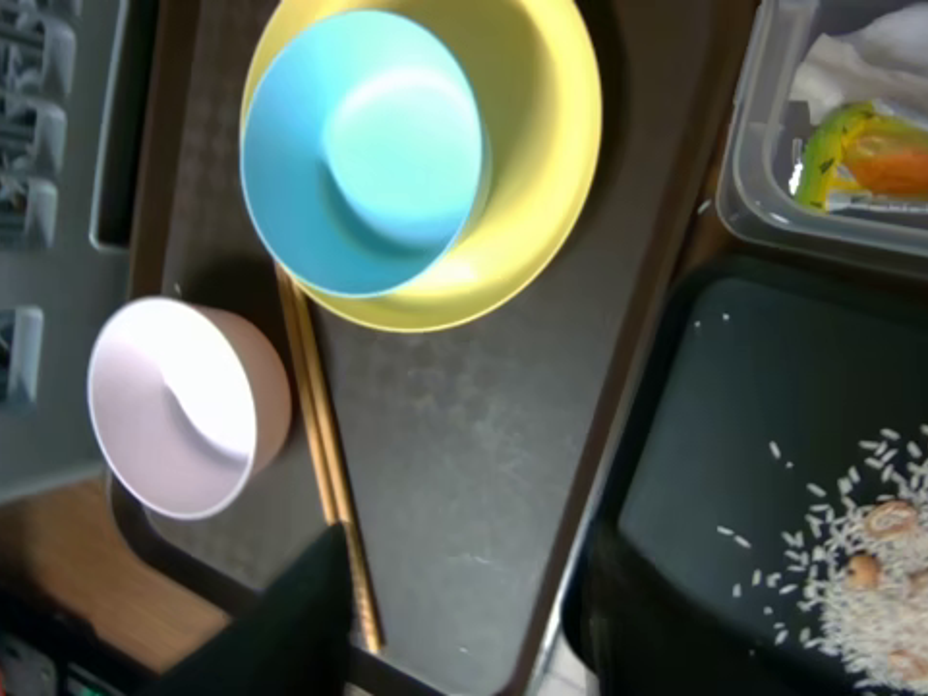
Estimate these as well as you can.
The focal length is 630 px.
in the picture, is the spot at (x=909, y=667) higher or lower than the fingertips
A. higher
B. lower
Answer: B
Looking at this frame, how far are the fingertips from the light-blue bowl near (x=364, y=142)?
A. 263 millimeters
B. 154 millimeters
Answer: A
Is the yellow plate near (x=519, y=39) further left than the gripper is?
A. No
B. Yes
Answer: A
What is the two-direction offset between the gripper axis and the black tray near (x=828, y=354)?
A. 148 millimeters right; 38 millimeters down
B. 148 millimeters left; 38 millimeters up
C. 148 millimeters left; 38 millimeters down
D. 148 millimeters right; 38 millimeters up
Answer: A
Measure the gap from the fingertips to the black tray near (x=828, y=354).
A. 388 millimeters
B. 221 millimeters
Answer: B
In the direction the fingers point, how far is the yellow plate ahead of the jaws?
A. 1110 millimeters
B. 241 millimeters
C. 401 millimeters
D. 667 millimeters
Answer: B
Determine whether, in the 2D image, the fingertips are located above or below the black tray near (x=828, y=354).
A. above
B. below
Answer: B
